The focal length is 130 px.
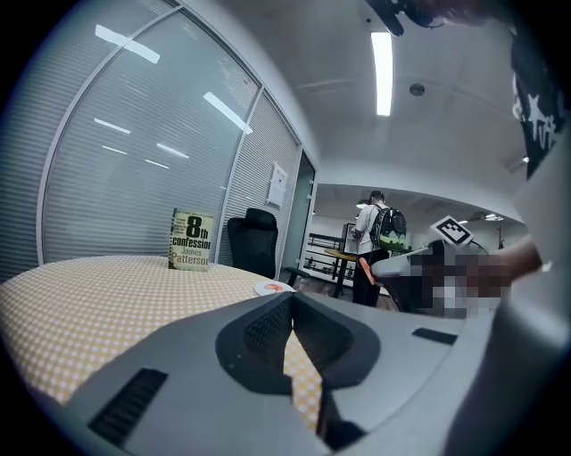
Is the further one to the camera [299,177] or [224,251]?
[299,177]

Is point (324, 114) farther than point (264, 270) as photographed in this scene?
Yes

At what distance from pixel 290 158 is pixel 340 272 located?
1879mm

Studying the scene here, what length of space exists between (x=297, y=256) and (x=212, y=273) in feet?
7.514

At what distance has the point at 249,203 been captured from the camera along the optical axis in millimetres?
1224

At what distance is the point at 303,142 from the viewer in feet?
6.542

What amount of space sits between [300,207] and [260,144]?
5.407ft

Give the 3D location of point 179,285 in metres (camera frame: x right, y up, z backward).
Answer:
(-0.357, -0.194, -0.359)

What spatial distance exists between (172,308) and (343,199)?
13.761 feet

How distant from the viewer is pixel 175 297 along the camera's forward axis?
29.1 cm

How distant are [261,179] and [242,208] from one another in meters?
0.393

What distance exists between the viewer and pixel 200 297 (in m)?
0.339

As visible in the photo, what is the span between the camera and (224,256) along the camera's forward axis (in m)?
1.039

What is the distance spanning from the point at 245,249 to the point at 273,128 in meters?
1.337

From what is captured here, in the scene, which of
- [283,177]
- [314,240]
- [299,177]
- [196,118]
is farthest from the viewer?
[314,240]

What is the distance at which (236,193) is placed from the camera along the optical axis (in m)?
1.074

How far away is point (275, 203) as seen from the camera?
5.208 ft

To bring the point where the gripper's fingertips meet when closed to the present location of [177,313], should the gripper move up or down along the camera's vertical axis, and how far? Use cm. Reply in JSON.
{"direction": "down", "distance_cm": 15.5}

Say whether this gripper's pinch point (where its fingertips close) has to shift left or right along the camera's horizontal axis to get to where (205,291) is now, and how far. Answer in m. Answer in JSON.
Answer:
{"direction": "left", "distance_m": 0.272}

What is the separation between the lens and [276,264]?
184.5 centimetres

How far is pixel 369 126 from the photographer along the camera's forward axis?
204.3 centimetres

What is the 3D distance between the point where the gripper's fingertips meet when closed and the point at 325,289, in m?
2.507

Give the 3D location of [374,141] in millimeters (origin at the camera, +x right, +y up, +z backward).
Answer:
(1846, 1835, -2273)

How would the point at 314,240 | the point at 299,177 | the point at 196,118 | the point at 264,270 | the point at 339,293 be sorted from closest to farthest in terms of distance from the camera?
the point at 196,118
the point at 264,270
the point at 339,293
the point at 299,177
the point at 314,240

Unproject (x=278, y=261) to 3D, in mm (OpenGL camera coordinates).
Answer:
(-117, -487, -1890)

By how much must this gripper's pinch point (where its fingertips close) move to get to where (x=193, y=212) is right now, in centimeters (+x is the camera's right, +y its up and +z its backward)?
(-39.1, 11.5, -37.5)

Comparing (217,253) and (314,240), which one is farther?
(314,240)
